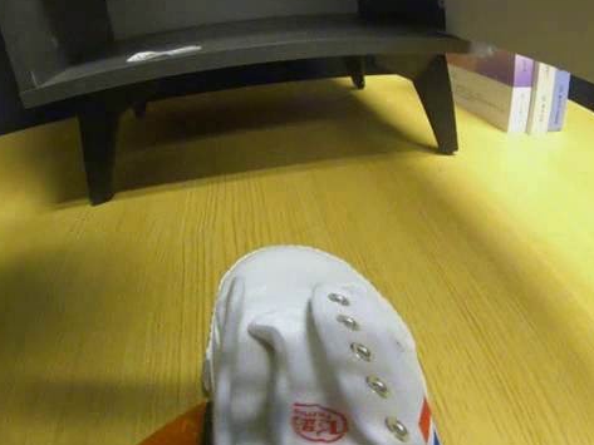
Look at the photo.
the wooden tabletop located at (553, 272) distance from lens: 23.0cm
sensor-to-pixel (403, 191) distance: 31.9cm
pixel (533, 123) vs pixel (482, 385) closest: Pixel (482, 385)
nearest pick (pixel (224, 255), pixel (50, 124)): Pixel (224, 255)
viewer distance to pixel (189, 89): 57.9cm
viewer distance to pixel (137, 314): 21.1cm
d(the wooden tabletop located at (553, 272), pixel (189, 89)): 54.8cm
